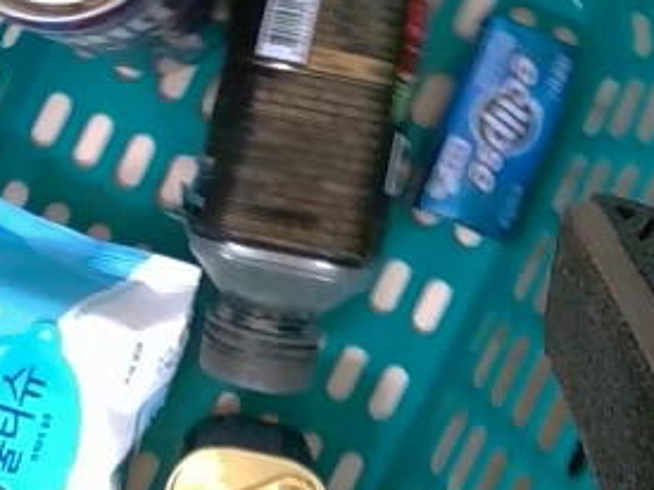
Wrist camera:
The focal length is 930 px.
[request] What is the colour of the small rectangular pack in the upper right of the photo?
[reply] The small rectangular pack is blue.
[request] If I'm looking through this camera, how far away is the dark-labelled bottle located at (303, 101)?
[reply] ~28.6 centimetres
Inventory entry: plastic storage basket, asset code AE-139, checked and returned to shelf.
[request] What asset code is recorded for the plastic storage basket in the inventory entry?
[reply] Asset code AE-139.
[request] I want to know how far the surface at (365, 467) is from the camera.
[reply] ~37.3 centimetres
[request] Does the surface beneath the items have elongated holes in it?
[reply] Yes, it does.
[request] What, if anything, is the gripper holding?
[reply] The gripper does not appear to be holding anything.
[request] How far from the dark-labelled bottle located at (303, 101) is the surface at (274, 10)?
[reply] ~3.0 centimetres
